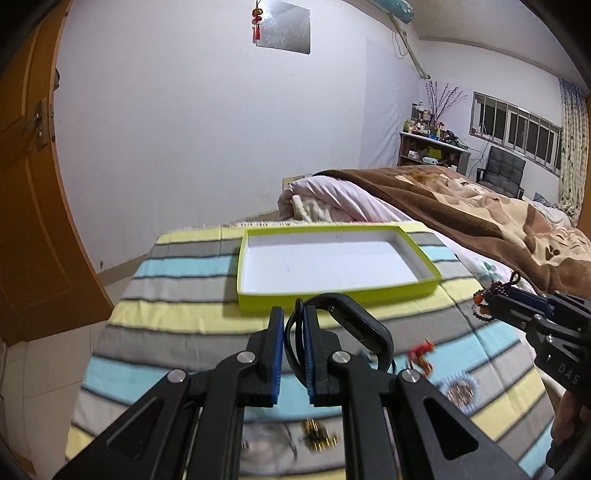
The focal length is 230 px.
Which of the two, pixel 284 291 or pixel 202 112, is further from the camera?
pixel 202 112

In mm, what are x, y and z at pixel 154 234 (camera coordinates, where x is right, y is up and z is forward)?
(-763, 106, 1093)

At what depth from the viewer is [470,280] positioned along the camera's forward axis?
0.998 ft

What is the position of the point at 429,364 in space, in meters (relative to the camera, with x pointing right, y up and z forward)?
(0.150, -0.121, 0.193)

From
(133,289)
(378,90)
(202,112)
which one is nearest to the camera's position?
(133,289)

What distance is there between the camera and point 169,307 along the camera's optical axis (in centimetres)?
26.2

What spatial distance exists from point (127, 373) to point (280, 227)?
30.8 centimetres

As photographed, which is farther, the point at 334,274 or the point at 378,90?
the point at 378,90

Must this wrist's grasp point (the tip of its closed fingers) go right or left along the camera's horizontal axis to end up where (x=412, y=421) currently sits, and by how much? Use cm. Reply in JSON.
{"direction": "right", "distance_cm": 3.5}

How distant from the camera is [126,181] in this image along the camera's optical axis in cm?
86.6

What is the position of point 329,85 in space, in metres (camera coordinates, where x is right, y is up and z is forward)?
(0.263, 1.182, 1.254)

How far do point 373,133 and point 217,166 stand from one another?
1.423m

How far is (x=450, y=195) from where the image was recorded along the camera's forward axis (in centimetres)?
72.0

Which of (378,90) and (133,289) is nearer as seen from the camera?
(133,289)

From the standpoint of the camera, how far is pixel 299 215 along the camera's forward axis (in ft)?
2.337

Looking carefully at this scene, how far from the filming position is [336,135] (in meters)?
1.516

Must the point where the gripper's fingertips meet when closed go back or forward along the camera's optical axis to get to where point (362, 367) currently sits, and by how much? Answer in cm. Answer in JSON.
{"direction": "back", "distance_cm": 5.9}

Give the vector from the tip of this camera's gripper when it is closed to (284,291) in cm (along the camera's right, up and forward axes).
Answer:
(-0.9, -1.5, 16.2)

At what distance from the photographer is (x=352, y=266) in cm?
34.1

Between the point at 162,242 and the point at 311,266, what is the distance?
290mm

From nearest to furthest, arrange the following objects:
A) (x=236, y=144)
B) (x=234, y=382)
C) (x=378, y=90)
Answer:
1. (x=234, y=382)
2. (x=236, y=144)
3. (x=378, y=90)

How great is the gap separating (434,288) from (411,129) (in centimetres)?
239.4

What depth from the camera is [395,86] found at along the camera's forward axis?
1.604 metres

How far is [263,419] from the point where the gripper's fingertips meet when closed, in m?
0.116

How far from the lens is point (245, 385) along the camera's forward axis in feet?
0.225

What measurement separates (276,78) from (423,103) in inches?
76.46

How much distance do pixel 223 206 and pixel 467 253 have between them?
3.998ft
